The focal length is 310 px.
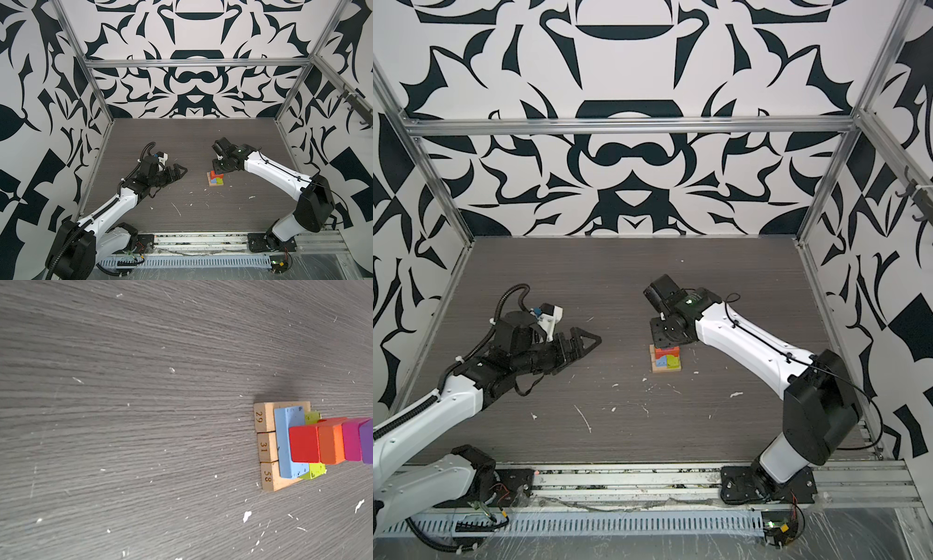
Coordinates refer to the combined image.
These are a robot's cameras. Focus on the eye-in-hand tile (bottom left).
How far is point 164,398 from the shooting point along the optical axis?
0.755 feet

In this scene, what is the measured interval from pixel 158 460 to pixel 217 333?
10.8 cm

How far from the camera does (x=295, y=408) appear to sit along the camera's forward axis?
0.891 feet

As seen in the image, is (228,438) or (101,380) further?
(228,438)

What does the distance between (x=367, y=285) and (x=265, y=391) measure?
0.326 metres

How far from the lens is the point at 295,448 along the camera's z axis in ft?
0.852

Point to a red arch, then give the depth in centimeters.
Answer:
[303,443], 25.2 centimeters

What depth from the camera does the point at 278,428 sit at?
0.894 feet

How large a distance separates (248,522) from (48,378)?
7.12 inches

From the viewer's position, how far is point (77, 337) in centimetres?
20.0

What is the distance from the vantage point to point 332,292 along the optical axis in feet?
1.250

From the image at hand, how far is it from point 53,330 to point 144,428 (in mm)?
71

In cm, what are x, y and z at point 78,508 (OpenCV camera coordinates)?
(-5.5, 4.6, 19.6)

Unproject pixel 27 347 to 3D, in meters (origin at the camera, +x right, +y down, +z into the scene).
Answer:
(-0.075, -0.034, 0.187)

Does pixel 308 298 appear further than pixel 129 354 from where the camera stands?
Yes

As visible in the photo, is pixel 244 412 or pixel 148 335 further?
pixel 244 412

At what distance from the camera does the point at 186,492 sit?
23.6 centimetres

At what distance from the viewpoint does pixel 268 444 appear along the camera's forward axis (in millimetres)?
271
